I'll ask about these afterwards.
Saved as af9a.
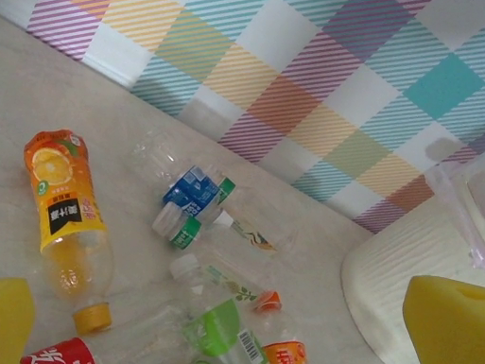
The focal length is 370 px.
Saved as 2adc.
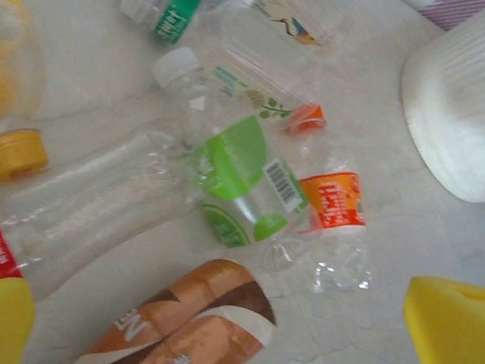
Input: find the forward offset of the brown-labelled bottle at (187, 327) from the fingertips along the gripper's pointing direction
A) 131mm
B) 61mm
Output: B
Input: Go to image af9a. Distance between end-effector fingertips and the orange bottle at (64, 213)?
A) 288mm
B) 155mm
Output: A
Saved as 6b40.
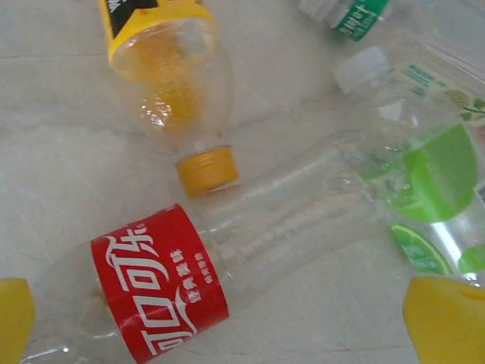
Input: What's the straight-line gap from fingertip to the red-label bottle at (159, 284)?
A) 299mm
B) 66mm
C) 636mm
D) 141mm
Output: B
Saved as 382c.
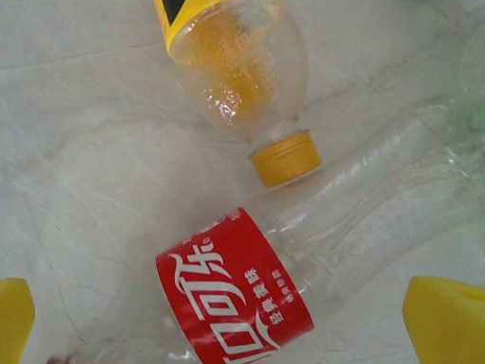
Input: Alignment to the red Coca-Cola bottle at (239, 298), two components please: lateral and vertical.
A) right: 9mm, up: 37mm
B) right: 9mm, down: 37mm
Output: B
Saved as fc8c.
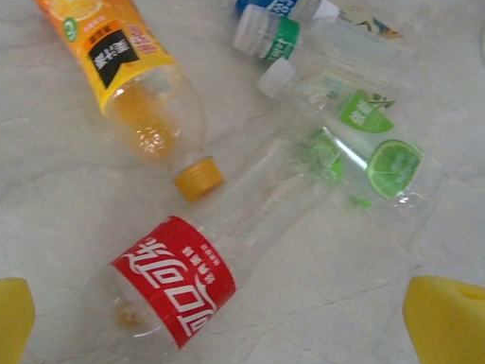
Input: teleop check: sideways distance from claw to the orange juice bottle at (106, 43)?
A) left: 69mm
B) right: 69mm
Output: A
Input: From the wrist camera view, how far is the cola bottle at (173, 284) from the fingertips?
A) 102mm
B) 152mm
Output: A
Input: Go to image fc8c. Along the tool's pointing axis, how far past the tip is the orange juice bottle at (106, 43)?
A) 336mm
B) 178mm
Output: B
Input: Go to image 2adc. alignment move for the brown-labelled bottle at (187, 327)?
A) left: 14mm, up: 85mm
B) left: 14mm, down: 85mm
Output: B
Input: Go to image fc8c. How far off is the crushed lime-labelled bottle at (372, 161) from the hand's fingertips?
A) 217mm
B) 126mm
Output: A
